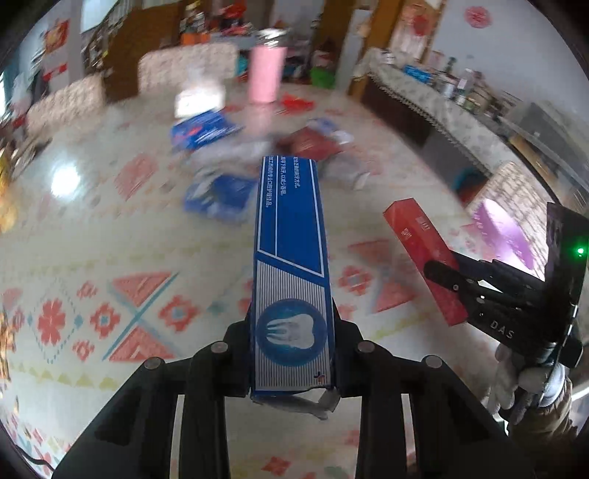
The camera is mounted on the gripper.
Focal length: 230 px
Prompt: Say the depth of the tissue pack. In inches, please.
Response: 13.6 in

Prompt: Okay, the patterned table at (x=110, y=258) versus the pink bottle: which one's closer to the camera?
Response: The patterned table

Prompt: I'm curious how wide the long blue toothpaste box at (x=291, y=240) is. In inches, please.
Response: 1.2 in

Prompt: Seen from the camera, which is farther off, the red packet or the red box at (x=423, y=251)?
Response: The red packet

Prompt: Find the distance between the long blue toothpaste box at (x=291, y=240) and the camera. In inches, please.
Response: 3.8 in

